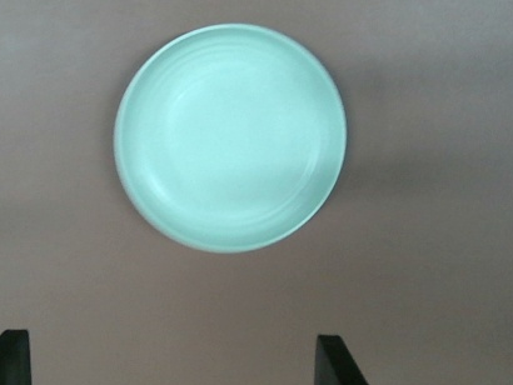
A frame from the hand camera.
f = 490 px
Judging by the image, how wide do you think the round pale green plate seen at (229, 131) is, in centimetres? 20.2 centimetres
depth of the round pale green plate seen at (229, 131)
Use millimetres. 443 millimetres
